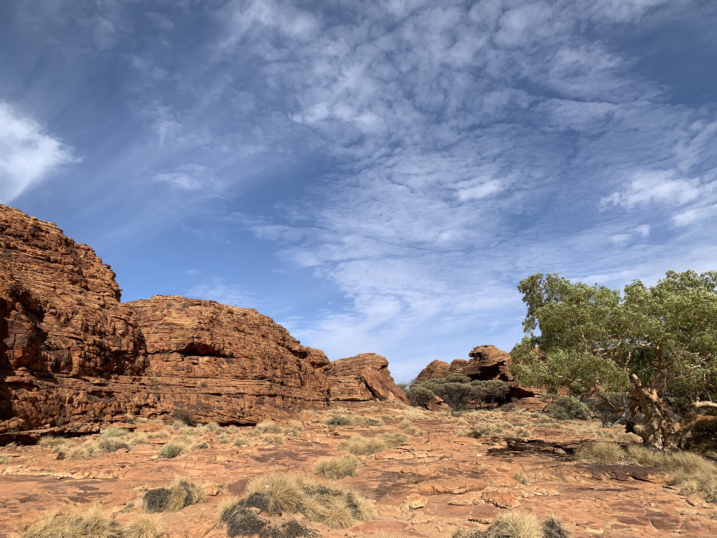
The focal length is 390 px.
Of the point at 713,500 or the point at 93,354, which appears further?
the point at 93,354

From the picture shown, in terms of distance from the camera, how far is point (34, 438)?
629 inches

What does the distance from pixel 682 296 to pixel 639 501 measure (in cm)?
716

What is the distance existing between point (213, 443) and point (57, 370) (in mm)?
9055

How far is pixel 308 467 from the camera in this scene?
42.4ft

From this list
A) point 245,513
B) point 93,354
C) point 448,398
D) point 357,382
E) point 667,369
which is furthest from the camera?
point 448,398

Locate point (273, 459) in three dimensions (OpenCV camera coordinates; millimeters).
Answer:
(-3047, 6868, 14117)

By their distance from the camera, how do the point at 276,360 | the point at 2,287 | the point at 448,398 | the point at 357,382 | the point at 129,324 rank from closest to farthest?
the point at 2,287 → the point at 129,324 → the point at 276,360 → the point at 357,382 → the point at 448,398

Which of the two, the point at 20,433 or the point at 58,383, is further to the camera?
the point at 58,383

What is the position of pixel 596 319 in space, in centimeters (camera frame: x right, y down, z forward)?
(857, 181, 1412)

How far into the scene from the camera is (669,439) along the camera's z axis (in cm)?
1319

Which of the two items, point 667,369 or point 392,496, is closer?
point 392,496

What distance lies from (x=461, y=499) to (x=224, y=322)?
1031 inches

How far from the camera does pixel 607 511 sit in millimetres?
8242

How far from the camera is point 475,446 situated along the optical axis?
1780 cm

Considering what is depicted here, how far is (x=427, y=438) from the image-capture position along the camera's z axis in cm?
2012

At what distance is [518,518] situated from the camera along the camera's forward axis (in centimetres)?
690

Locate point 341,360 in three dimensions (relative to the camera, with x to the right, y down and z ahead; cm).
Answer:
(-226, 1216, 5219)

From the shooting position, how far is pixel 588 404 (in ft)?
154

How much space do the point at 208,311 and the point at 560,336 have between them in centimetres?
2560

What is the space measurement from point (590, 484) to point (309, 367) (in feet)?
102

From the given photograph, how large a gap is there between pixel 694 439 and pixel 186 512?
17.3 metres

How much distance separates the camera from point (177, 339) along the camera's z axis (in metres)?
27.8
